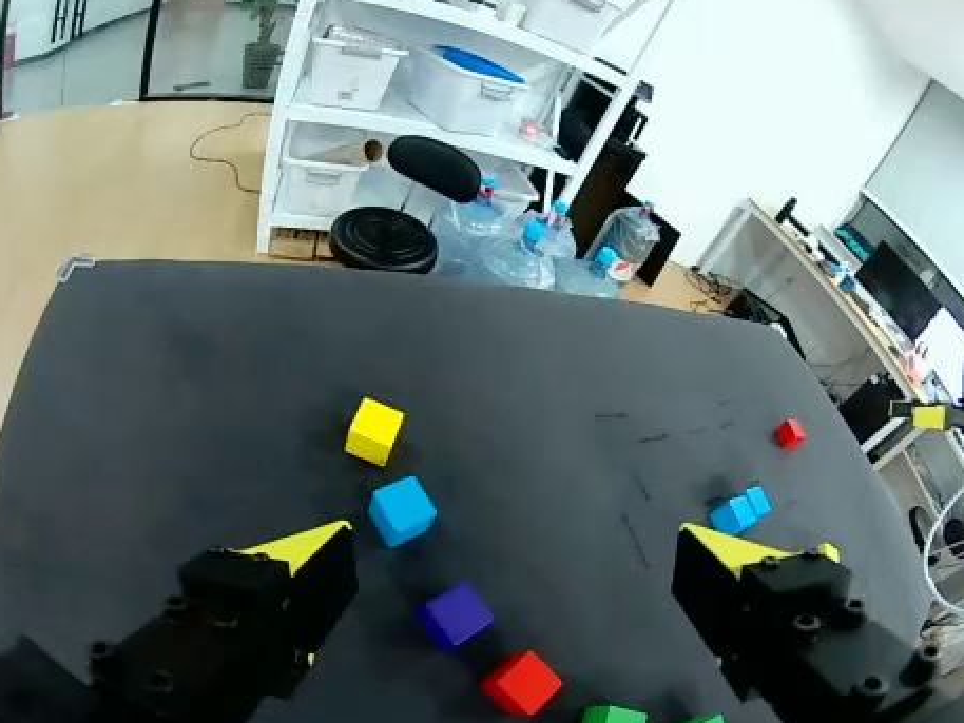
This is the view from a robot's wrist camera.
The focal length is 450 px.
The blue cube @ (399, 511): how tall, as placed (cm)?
About 2.9 centimetres.
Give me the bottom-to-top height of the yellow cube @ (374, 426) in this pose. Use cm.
About 3.0 centimetres.
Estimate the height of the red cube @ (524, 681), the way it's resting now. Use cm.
About 2.7 centimetres.
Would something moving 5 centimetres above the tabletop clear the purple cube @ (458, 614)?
Yep.
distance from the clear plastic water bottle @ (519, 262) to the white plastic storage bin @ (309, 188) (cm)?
About 74.5 centimetres.
